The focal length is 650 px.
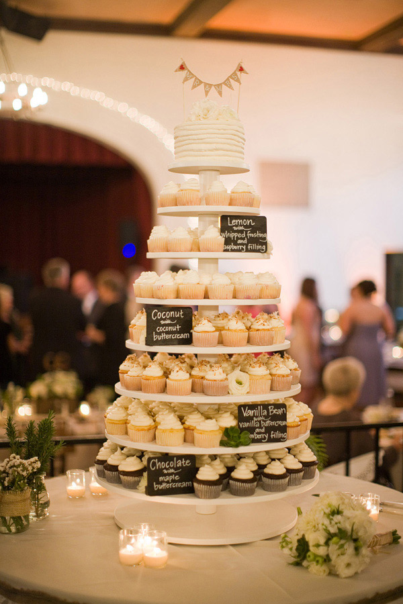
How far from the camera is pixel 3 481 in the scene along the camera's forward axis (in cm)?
273

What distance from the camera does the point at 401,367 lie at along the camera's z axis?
314 inches

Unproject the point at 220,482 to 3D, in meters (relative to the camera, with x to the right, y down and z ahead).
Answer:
(0.08, 0.74, 2.66)

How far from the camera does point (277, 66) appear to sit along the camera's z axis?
8773mm

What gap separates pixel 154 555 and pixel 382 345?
5.83m

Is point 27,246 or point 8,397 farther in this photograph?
point 27,246

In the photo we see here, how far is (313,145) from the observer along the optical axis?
926cm

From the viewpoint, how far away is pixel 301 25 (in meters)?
8.34

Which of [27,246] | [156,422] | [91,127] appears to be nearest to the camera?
[156,422]

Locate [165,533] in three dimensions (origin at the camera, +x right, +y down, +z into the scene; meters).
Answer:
(-0.13, 0.86, 2.44)

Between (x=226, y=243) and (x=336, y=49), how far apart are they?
23.4 feet

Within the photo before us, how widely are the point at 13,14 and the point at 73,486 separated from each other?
571 centimetres

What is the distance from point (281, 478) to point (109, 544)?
0.76 metres

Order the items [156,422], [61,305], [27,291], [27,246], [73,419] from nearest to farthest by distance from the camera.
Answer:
[156,422] < [73,419] < [61,305] < [27,291] < [27,246]

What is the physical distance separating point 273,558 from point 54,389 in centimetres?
328

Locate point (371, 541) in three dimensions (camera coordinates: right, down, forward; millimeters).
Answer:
(667, 939, 2566)

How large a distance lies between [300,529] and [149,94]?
689 centimetres

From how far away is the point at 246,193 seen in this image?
9.88 feet

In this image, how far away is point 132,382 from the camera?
293cm

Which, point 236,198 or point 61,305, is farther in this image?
point 61,305

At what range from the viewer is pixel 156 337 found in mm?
2807

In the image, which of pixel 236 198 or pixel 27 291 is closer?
pixel 236 198

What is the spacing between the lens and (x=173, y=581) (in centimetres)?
233
